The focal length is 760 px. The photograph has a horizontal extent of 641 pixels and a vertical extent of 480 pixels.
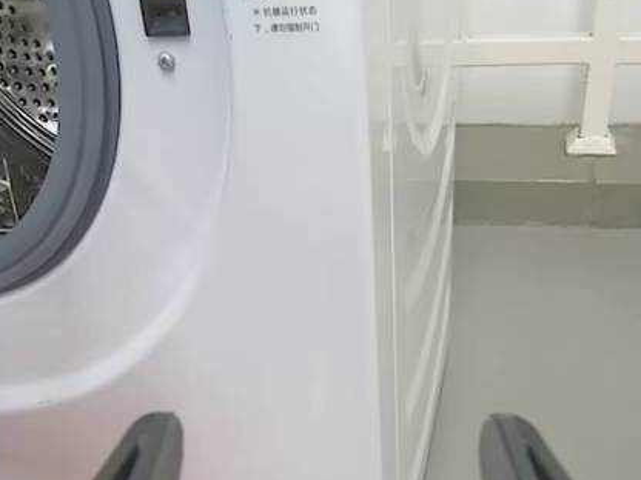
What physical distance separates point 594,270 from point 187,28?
0.774 m

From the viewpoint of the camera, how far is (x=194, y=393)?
432 millimetres

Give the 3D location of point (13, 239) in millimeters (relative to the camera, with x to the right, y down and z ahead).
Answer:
(-176, 1, 429)

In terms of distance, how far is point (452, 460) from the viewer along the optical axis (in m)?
0.696

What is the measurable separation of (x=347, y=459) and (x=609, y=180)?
787 millimetres

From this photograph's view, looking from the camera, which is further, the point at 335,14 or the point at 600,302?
the point at 600,302

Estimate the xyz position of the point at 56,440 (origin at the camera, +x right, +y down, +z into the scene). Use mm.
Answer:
(-174, 132, 480)

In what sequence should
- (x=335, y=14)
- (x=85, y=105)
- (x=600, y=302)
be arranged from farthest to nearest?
(x=600, y=302) > (x=85, y=105) > (x=335, y=14)

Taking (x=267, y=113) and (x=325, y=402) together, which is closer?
(x=267, y=113)

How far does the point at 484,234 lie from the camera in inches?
43.35

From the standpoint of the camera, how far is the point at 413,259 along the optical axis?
49.0 cm

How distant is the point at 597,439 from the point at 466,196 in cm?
46.8

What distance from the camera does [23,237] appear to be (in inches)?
16.72

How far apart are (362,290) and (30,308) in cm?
21.6

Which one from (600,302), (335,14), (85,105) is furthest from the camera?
(600,302)

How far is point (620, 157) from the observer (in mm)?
1145

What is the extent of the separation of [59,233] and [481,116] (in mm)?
910

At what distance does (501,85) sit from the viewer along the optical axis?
119.3cm

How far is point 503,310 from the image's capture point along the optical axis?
928mm

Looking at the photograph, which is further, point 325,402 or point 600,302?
point 600,302

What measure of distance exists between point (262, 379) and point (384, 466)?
0.090m

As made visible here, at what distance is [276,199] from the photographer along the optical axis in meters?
0.361

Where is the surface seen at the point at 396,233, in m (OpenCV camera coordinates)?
(0.040, -0.002, 0.415)
